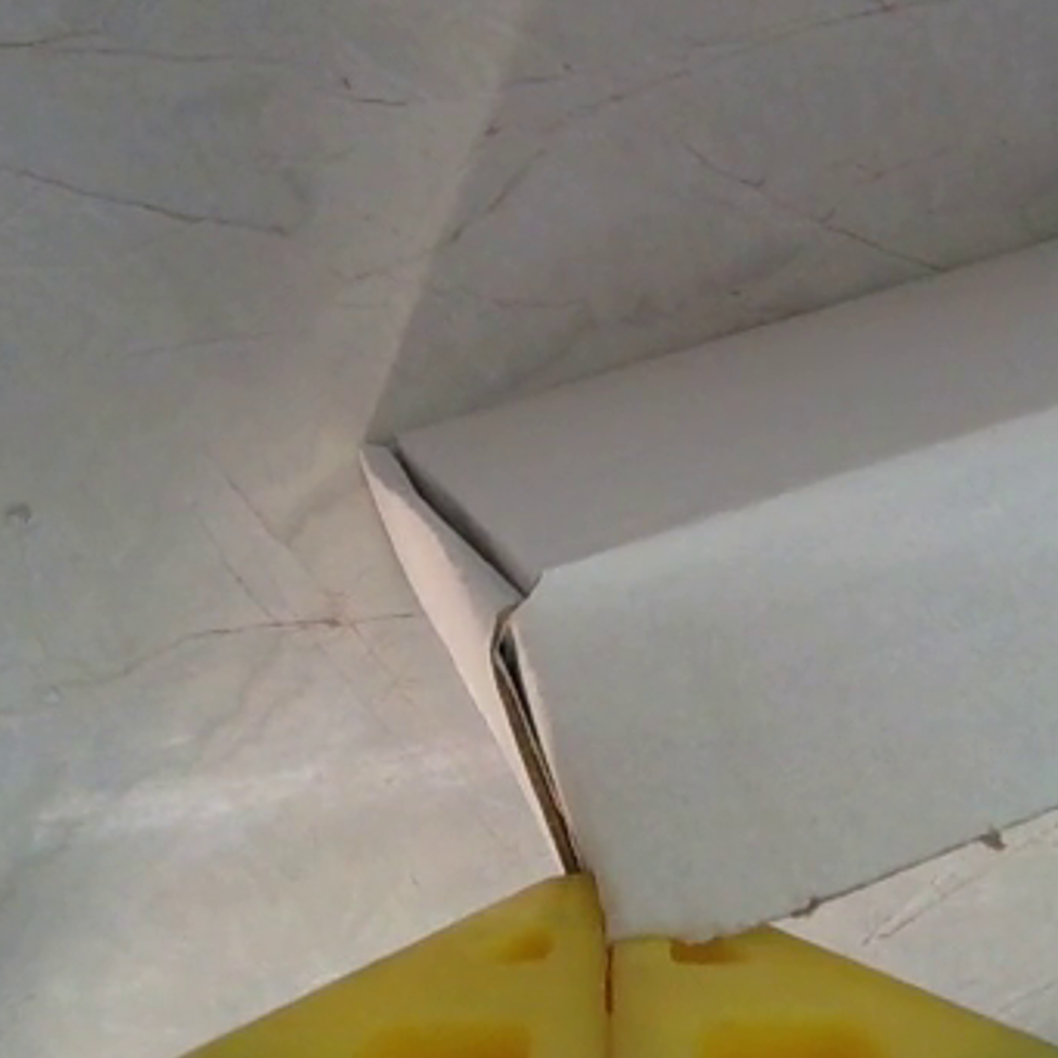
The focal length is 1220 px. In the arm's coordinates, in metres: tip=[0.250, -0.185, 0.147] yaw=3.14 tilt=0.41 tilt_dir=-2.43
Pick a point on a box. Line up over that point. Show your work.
Box: pixel (1022, 584)
Where the gripper would land: (369, 560)
Offset right in the image: about 0.033 m
Offset up in the image: about 0.027 m
Image right, in the arm's axes = (cos(yaw), sin(yaw)) = (cos(3.14), sin(3.14)) = (-1.000, 0.002)
Image up, in the arm's axes = (-sin(yaw), cos(yaw)) = (-0.002, -1.000)
Move = offset right * image right + offset up * image up = 0.033 * (-1.000, 0.002) + 0.027 * (-0.002, -1.000) = (-0.033, -0.027) m
Goal = tip + move = (0.250, -0.185) + (-0.033, -0.027) = (0.217, -0.212) m
Distance to move = sqrt((-0.033)^2 + (-0.027)^2) = 0.043 m
Lined up before the move (within 0.02 m)? 0.043 >= 0.02, so no
